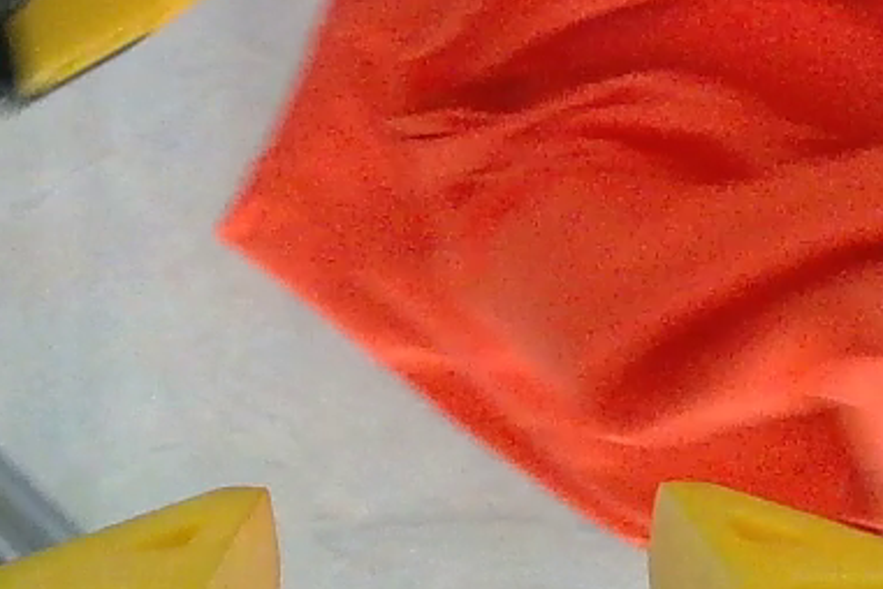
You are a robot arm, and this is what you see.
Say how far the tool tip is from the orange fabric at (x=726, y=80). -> Roughly 0.152 metres.
